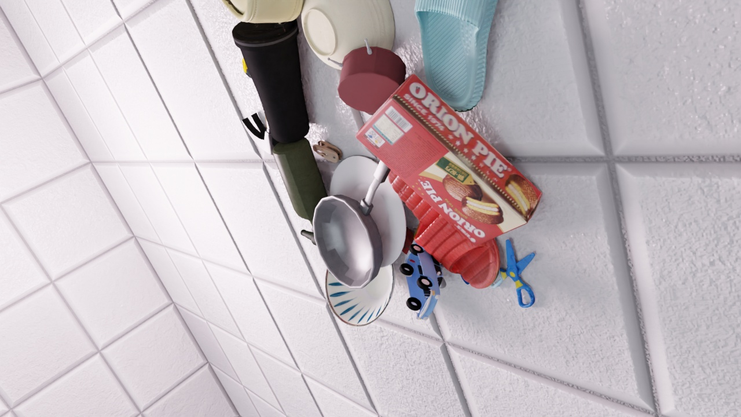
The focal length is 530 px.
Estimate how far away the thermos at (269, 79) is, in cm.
91.6
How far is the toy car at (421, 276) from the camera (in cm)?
84.0
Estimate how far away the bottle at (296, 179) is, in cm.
102.7
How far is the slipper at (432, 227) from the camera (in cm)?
82.4
